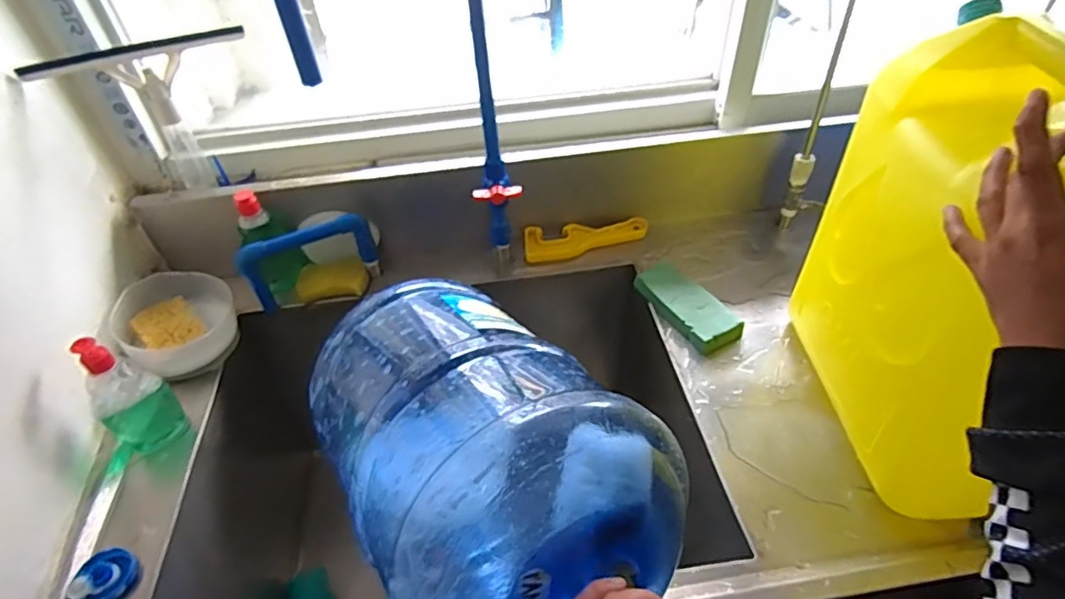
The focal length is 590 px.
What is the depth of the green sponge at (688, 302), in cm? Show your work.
Opposite edges: (647, 268), (729, 344)
Physical size parallel to the image plane: about 15.9 cm
Size in pixels = sqrt((729 - 647)^2 + (344 - 268)^2) = 112 px
Distance = focal length * physical size / size in pixels = 590 * 15.9 / 112 = 83.8 cm
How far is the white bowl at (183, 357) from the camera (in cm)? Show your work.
Opposite edges: (108, 325), (238, 325)
Physical size parallel to the image plane: about 17.7 cm
Size in pixels = 238 - 108 = 130 px
Distance = focal length * physical size / size in pixels = 590 * 17.7 / 130 = 80.3 cm
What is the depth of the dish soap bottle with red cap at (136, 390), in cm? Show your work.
Opposite edges: (74, 341), (172, 442)
Physical size parallel to the image plane: about 16.1 cm
Size in pixels = sqrt((172 - 74)^2 + (442 - 341)^2) = 141 px
Distance = focal length * physical size / size in pixels = 590 * 16.1 / 141 = 67.4 cm
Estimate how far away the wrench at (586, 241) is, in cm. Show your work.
Opposite edges: (523, 245), (646, 235)
Physical size parallel to the image plane: about 19.8 cm
Size in pixels = sqrt((646 - 523)^2 + (245 - 235)^2) = 123 px
Distance = focal length * physical size / size in pixels = 590 * 19.8 / 123 = 95.0 cm
